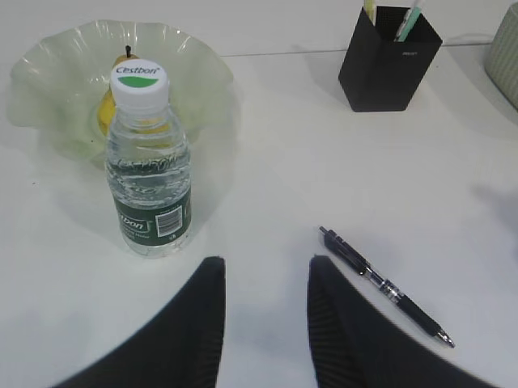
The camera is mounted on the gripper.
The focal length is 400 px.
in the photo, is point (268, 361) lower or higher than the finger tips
In the photo, point (268, 361) appears lower than the finger tips.
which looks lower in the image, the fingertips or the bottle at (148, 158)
In the image, the fingertips appear lower than the bottle at (148, 158).
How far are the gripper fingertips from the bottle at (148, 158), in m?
It measures 0.160 meters.
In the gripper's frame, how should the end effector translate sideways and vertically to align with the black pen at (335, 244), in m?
The gripper should go 0.067 meters right and 0.116 meters down.
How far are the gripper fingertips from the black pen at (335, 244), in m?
It measures 0.262 meters.
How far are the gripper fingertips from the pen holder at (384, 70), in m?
It measures 0.399 meters.
